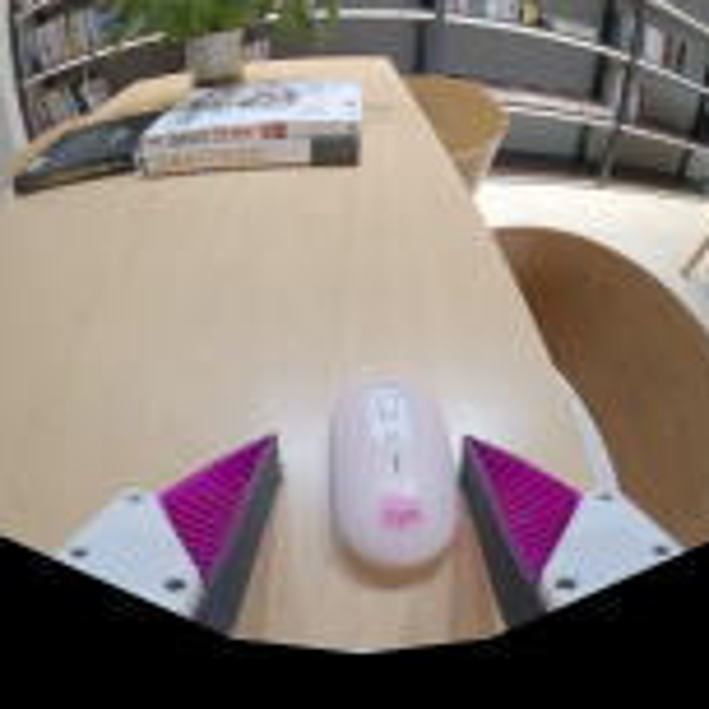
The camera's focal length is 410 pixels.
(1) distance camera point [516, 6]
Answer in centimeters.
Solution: 125.3 cm
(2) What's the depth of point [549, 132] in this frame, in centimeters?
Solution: 194.9 cm
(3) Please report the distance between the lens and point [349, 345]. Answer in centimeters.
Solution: 26.2 cm
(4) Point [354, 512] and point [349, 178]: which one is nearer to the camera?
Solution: point [354, 512]
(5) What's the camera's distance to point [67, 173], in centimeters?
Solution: 40.6 cm
